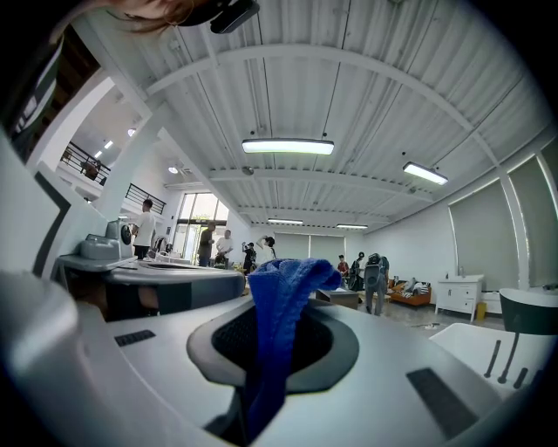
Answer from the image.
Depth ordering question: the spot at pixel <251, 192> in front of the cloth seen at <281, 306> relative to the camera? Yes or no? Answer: no
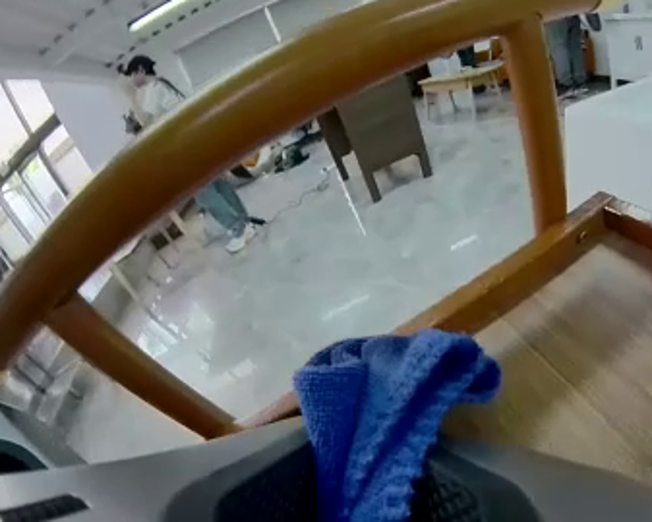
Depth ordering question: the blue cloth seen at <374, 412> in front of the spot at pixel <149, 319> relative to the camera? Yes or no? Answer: yes
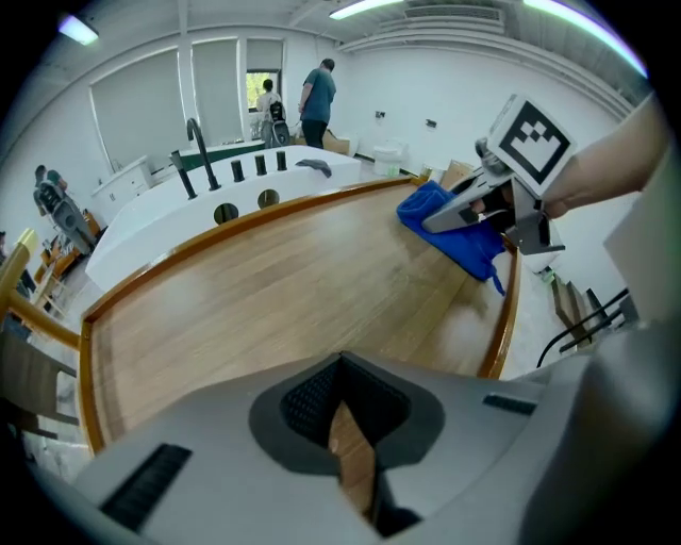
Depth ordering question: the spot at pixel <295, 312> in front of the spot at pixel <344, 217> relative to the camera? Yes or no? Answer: yes
